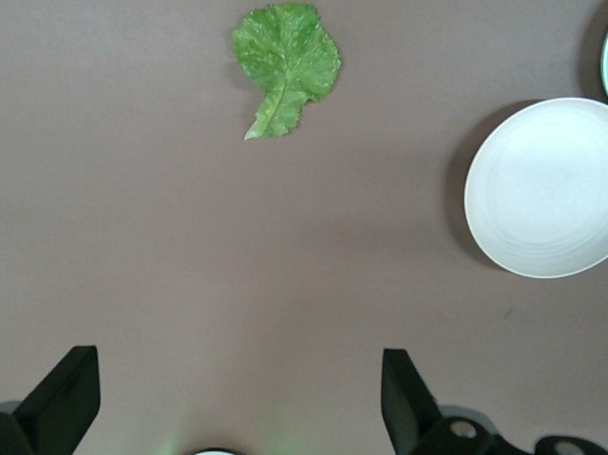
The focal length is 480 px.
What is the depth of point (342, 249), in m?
0.630
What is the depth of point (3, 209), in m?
0.624
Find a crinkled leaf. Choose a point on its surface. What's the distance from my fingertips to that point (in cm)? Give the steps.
Where the fingertips would meet: pixel (240, 375), depth ≈ 16.4 cm
Crinkled leaf: pixel (284, 47), depth ≈ 56.4 cm
Forward = object depth - fingertip depth = 56.4 - 16.4 = 40.0 cm
Right of the fingertips ≈ 2.7 cm
Down from the fingertips ≈ -23.5 cm
Total distance = √(forward² + right² + down²) = √(40.0² + 2.7² + (-23.5)²) = 46.5 cm
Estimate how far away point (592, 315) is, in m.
0.645
